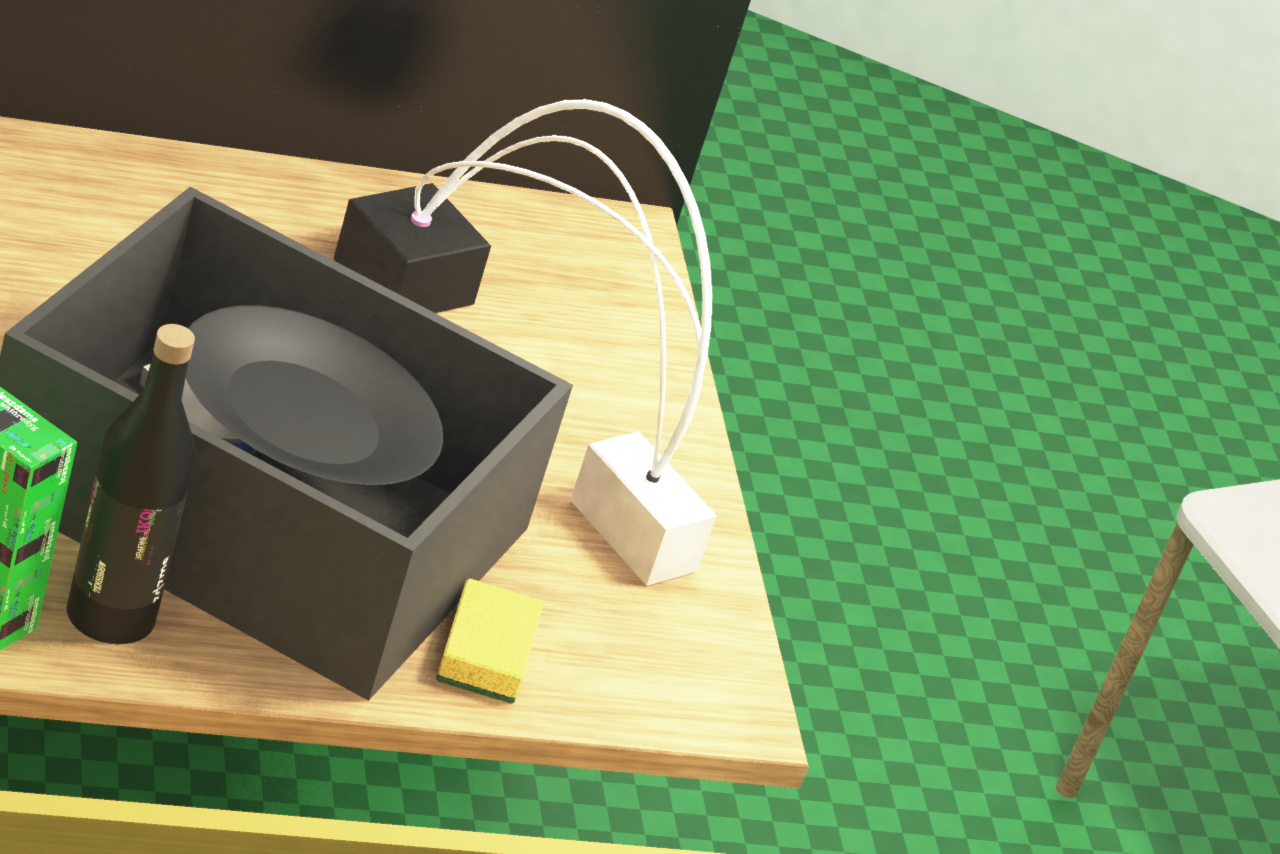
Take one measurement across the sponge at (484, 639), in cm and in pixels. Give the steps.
Real size ≈ 6.9 cm
Edges: (451, 629), (528, 652)
Size in the image = √((528 - 451)² + (652 - 629)²) = 80 px
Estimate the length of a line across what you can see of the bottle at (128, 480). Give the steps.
Real size ≈ 7.5 cm
Edges: (96, 473), (186, 494)
Size in the image = √((186 - 96)² + (494 - 473)²) = 92 px
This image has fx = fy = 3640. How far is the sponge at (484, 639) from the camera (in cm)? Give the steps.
Distance from the camera = focal length · real size / size in the image = 3640 · 6.9 / 80 = 313.9 cm
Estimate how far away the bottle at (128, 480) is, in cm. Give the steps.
Distance from the camera = focal length · real size / size in the image = 3640 · 7.5 / 92 = 296.7 cm
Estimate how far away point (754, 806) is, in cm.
426.0
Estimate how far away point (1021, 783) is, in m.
4.418
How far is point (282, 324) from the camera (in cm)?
322.0
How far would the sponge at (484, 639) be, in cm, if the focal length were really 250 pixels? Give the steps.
Distance from the camera = focal length · real size / size in the image = 250 · 6.9 / 80 = 21.6 cm
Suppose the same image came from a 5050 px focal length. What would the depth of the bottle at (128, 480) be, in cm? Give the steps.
Distance from the camera = focal length · real size / size in the image = 5050 · 7.5 / 92 = 411.7 cm
